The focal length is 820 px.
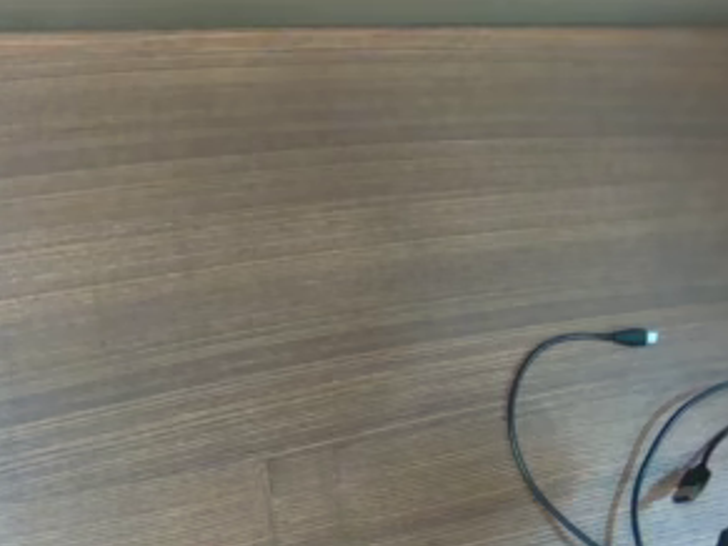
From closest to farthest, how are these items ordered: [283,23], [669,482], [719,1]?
[669,482]
[283,23]
[719,1]

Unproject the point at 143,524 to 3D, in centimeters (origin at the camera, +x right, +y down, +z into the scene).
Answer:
(-10.7, 12.2, 39.0)

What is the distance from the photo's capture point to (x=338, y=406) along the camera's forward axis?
443 mm

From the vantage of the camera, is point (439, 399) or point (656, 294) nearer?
point (439, 399)

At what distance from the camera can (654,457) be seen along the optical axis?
0.484 metres

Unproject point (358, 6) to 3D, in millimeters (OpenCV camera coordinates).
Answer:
(-4, -186, 566)

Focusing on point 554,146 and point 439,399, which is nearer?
point 439,399

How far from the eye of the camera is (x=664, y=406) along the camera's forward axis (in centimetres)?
50.1

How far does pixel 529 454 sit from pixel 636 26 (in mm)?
373

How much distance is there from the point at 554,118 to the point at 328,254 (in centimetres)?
20.7

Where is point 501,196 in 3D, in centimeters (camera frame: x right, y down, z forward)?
(8.9, -5.0, 53.6)

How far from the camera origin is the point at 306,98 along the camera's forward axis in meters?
0.527

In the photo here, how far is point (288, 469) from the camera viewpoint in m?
0.421

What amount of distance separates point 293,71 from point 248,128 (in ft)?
0.190

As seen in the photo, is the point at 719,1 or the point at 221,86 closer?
the point at 221,86

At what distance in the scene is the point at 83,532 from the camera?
0.381m

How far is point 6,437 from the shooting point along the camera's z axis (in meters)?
0.390

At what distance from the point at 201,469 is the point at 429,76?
309mm

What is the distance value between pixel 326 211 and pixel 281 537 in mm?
192

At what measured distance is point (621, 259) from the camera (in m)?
0.541

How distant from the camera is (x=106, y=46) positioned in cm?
50.2

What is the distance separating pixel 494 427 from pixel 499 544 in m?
0.064

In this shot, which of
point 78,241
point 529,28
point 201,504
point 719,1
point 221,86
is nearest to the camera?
point 201,504
